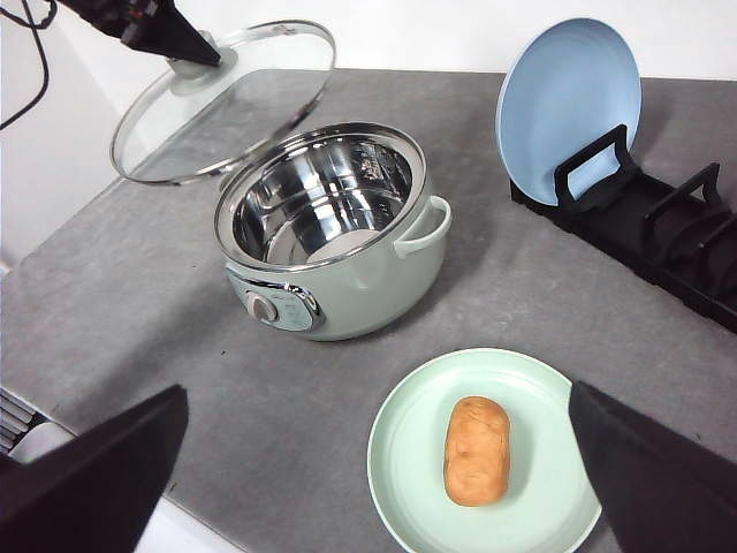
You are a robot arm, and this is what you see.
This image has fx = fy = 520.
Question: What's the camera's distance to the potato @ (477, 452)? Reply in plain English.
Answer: The potato @ (477, 452) appears at a camera distance of 0.410 m.

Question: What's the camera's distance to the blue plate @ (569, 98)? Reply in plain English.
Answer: The blue plate @ (569, 98) appears at a camera distance of 0.601 m.

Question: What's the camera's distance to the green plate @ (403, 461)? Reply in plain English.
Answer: The green plate @ (403, 461) appears at a camera distance of 0.468 m.

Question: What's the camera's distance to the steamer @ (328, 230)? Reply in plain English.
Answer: The steamer @ (328, 230) appears at a camera distance of 0.674 m.

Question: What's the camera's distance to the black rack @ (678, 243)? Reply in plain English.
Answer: The black rack @ (678, 243) appears at a camera distance of 0.534 m.

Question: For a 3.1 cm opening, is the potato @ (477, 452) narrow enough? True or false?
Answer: False.

